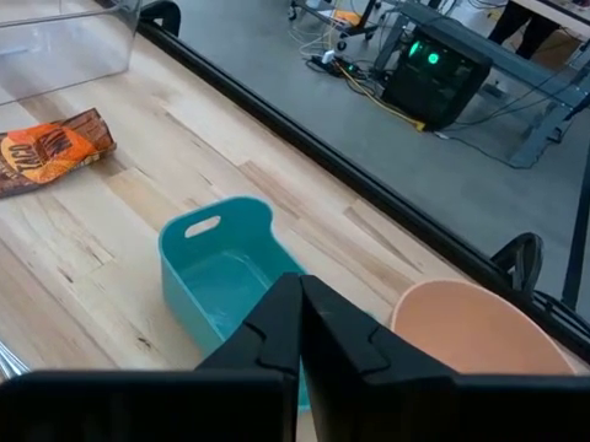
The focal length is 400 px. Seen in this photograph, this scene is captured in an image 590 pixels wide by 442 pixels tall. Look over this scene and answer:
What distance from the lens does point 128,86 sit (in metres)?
0.47

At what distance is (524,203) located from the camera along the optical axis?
2.62 metres

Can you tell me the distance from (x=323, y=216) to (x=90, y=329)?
0.26m

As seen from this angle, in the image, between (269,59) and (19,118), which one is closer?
(19,118)

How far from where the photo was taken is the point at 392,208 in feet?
1.56

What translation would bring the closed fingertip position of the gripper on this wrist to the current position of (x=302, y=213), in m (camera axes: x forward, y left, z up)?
(0.317, -0.006, 0.027)

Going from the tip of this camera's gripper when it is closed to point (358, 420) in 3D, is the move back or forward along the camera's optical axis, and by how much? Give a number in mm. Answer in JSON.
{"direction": "back", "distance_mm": 49}

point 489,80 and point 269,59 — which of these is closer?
point 269,59

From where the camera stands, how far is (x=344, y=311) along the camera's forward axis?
0.08 meters

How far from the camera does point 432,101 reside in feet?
9.28

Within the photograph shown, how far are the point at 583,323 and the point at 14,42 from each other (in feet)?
2.06

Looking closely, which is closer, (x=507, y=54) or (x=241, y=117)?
(x=241, y=117)

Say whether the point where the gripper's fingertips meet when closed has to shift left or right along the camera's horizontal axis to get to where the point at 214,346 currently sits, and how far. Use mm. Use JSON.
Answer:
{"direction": "left", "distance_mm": 53}

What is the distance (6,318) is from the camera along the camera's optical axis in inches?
9.80

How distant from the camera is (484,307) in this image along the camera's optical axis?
328 millimetres

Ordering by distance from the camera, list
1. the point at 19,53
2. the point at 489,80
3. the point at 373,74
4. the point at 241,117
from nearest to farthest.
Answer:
the point at 19,53, the point at 241,117, the point at 373,74, the point at 489,80

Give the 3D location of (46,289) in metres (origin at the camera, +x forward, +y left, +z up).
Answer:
(0.272, 0.178, -0.049)

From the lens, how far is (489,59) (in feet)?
8.50

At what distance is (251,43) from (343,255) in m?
2.90

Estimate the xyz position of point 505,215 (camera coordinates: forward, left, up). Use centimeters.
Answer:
(244.2, -122.9, 3.2)

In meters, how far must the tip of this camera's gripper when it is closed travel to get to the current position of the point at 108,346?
0.21

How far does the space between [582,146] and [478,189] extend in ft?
6.23

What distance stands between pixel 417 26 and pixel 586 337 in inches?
108.51

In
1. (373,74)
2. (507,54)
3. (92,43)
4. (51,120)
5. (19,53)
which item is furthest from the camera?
(373,74)

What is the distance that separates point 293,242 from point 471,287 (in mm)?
159

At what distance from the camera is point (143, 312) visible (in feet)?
0.94

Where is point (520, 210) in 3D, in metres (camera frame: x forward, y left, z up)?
(2.537, -1.364, 0.063)
